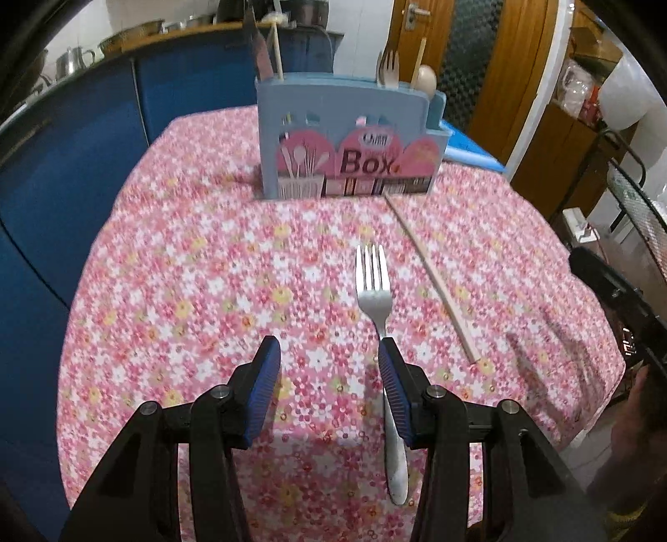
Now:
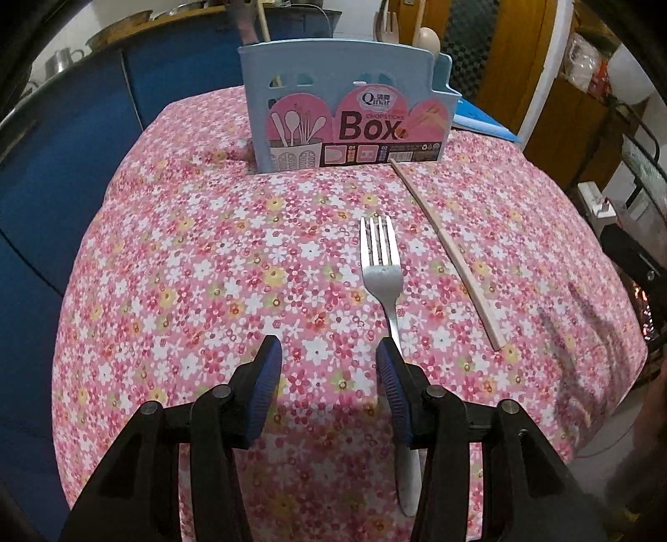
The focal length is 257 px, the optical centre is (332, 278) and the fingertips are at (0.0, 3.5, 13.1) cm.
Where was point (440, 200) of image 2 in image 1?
[427, 231]
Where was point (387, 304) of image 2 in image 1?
[378, 322]
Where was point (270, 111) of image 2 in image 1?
[280, 145]
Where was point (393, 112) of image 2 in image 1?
[389, 150]
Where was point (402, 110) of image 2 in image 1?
[397, 149]
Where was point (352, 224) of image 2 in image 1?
[349, 252]
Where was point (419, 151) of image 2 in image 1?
[411, 184]
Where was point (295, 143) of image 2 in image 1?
[300, 175]
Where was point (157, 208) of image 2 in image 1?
[170, 225]
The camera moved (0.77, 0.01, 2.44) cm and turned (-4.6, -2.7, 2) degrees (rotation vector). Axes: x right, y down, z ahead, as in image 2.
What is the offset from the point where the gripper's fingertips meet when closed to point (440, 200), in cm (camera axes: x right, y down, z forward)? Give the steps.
Same point in image 1: (427, 231)
Lens distortion: too large to triangulate
Estimated depth ≈ 18.7 cm
Right of the camera ≈ 8.7 cm
Down from the camera ≈ -6.3 cm
Offset = (right, down, depth) - fingertips = (8.7, -6.3, 18.7) - (0.0, 3.5, 13.1) = (8.7, -9.8, 5.6) cm
Would closing now pinch that exact spot? no
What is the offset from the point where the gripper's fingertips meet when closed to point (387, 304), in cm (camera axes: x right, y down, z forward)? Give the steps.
Same point in image 1: (378, 322)
Lens distortion: small
Corrected for the turn = (378, 322) rotated by (4.6, 2.7, -2) degrees = (391, 299)
Parallax in y = 299 - 304 = -5 px, too small to triangulate
Estimated depth ≈ 13.8 cm
Right of the camera = (x - centre x) × depth / focal length = (387 - 332) × 13.8 / 257 = 3.0 cm
Down from the camera = (y - centre y) × depth / focal length = (304 - 278) × 13.8 / 257 = 1.4 cm
Offset = (right, down, depth) - fingertips = (3.0, 1.4, 13.8) - (0.0, 3.5, 13.1) = (3.0, -2.1, 0.7) cm
Would closing now pinch that exact spot? maybe
